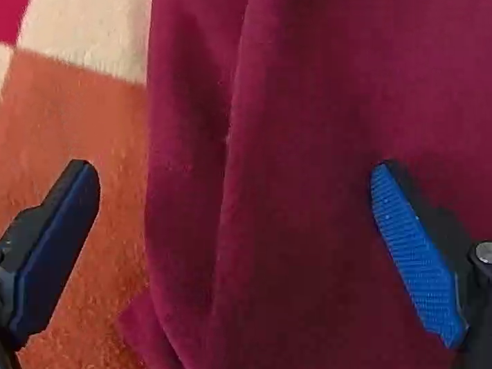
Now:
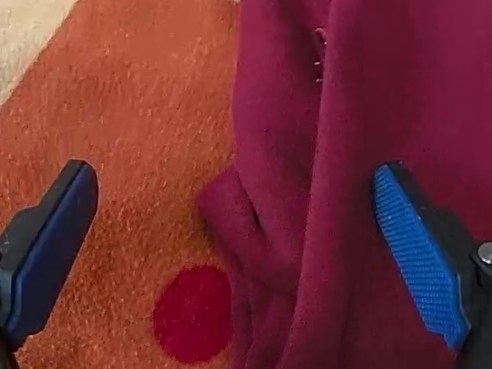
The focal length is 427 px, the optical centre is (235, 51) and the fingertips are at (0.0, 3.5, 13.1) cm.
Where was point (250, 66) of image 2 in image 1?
[157, 168]
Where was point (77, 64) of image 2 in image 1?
out of view
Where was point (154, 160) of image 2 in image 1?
[78, 278]
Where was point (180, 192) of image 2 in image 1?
[107, 308]
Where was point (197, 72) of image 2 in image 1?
[114, 179]
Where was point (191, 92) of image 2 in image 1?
[109, 203]
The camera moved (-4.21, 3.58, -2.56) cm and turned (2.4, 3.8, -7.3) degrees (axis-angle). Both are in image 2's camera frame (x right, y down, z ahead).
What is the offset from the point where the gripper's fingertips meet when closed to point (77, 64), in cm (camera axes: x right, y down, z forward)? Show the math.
Match in image 1: out of view, so can't triangulate
Depth ≈ 15.0 cm
Right of the camera ≈ -5.9 cm
Down from the camera ≈ 0.5 cm
From the fingertips = (right, down, depth) − fingertips = (-5.9, 0.5, 15.0) − (0.0, 3.5, 13.1) = (-5.9, -3.0, 1.9) cm
Between the fingers? no
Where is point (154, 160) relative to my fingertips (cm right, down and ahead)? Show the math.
Match in image 1: (78, 278)
Lens distortion: too large to triangulate
Depth ≈ 13.9 cm
Right of the camera ≈ -2.7 cm
Down from the camera ≈ 3.7 cm
From the fingertips = (right, down, depth) − fingertips = (-2.7, 3.7, 13.9) − (0.0, 3.5, 13.1) = (-2.7, 0.2, 0.8) cm
Between the fingers? maybe
